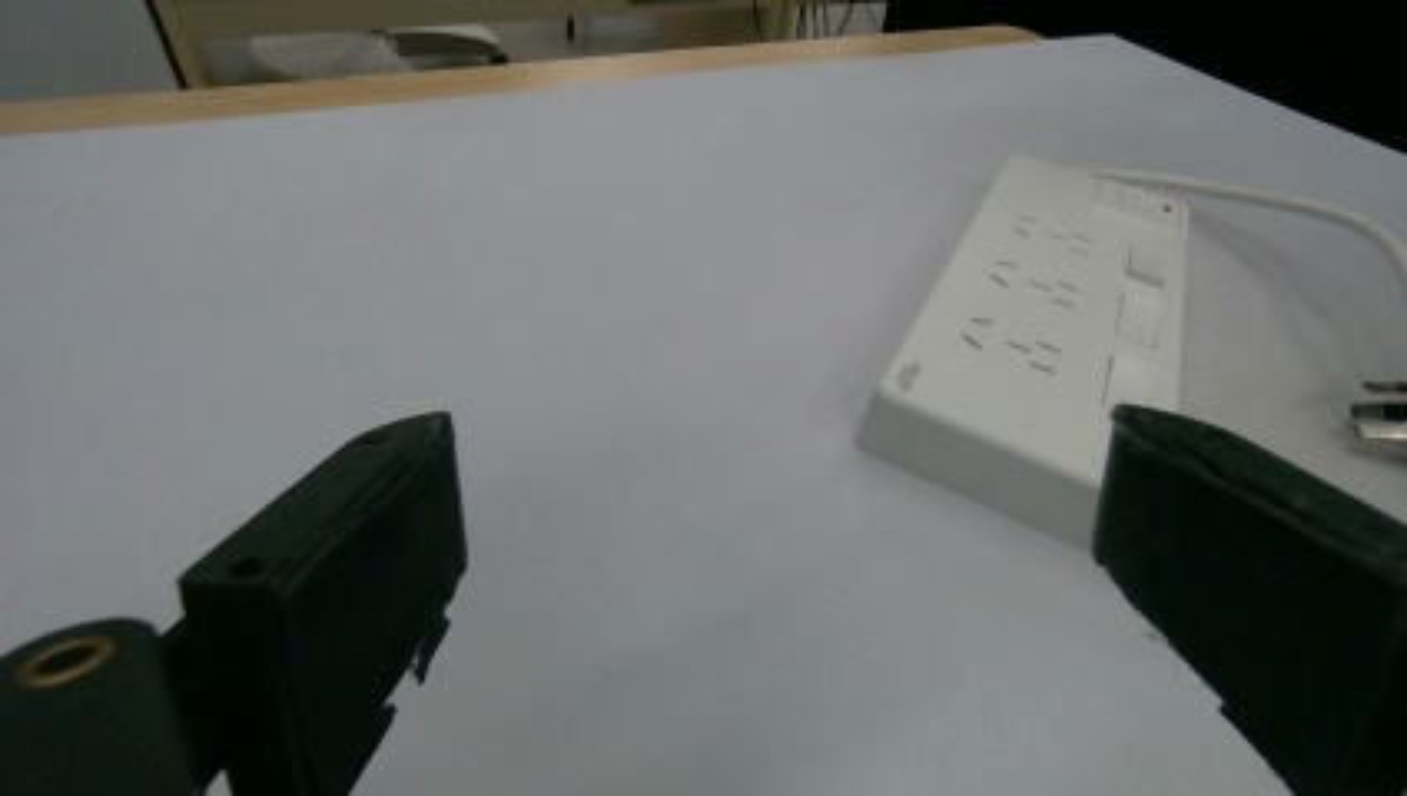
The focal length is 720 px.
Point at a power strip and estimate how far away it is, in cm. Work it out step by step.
Pixel: (1043, 343)
Edges: (936, 288), (1175, 395)
Span in pixels = sqrt((1175 - 936)**2 + (395 - 288)**2) = 262 px
Actual span ~ 8.3 cm
Distance = focal length * actual span / span in pixels = 720 * 8.3 / 262 = 22.8 cm
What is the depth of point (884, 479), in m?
0.221
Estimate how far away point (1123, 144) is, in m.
0.447
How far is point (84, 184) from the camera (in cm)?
29.0
